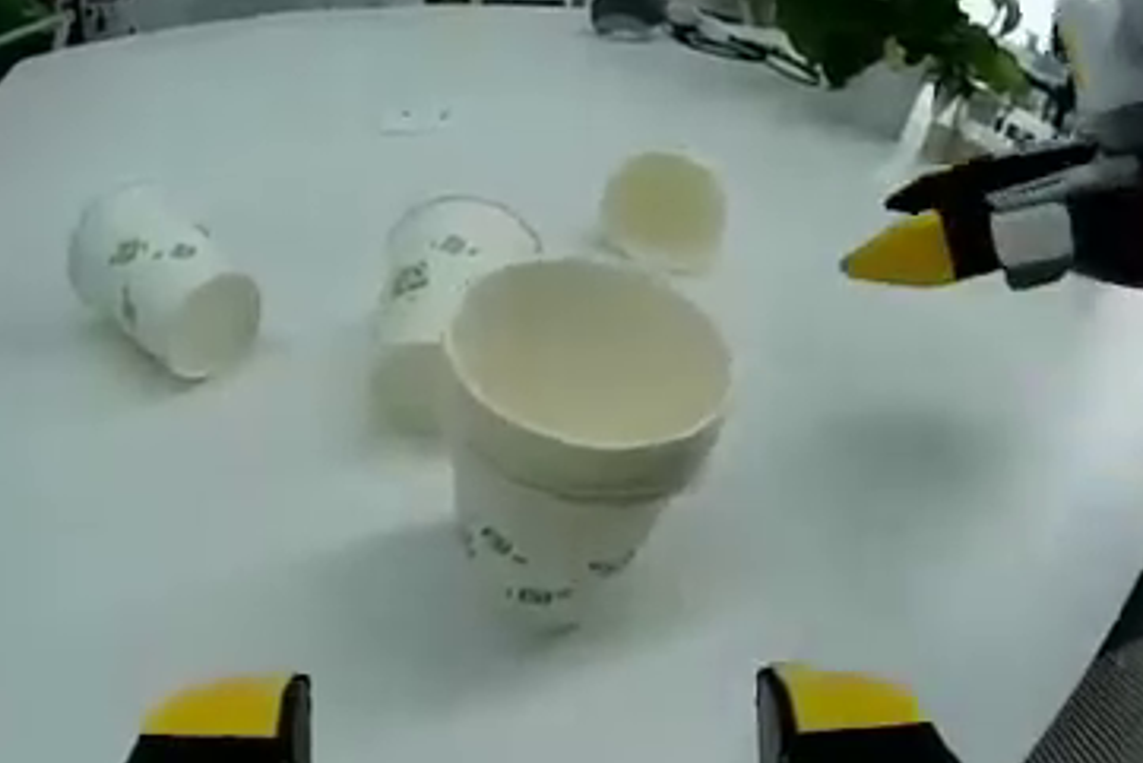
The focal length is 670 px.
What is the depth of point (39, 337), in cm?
28.5
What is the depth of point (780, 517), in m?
0.257
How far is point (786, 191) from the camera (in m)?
0.528
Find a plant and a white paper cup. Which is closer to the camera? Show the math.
Plant: at (869, 1), depth ≈ 61.8 cm
White paper cup: at (444, 242), depth ≈ 26.8 cm
Comparison: 26.8 < 61.8
Answer: white paper cup
